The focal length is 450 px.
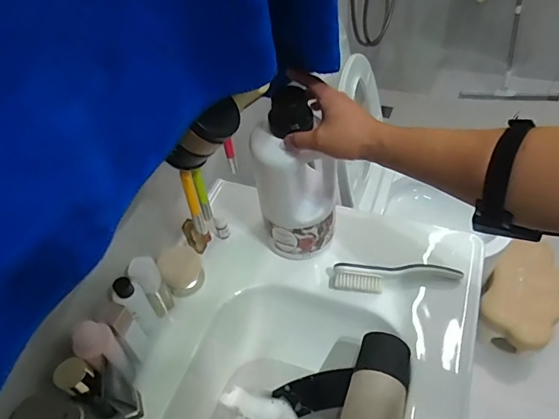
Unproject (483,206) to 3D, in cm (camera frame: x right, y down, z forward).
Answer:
(20.3, -0.3, 44.1)

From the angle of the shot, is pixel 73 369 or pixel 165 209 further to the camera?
pixel 165 209

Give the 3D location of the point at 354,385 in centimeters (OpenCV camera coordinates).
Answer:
(9.7, 22.8, 57.4)

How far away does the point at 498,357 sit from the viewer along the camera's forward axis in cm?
143.7

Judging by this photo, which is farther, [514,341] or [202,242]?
[514,341]

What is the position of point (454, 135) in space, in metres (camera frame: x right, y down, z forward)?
(0.181, -0.076, 0.457)

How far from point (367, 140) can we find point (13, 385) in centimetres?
52.7

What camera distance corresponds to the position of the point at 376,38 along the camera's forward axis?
2063 millimetres

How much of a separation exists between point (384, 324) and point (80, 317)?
42.9cm

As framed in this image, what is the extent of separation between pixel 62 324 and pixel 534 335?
1444 mm

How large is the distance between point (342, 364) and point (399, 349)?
143mm

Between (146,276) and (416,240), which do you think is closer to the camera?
(146,276)

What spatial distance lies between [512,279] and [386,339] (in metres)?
1.025

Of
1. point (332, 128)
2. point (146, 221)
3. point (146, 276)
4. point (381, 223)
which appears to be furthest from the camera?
point (381, 223)

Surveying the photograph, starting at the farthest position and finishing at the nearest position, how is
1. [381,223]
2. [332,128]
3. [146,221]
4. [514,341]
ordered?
[514,341]
[381,223]
[146,221]
[332,128]

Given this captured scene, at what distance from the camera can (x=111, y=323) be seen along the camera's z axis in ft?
1.896

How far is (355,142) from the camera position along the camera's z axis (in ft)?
1.662

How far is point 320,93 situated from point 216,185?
39.4 cm

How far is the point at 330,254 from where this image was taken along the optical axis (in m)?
0.759

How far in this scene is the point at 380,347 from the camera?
604 millimetres

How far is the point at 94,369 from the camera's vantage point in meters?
0.559

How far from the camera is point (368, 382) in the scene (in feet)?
1.869

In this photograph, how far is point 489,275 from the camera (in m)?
1.424
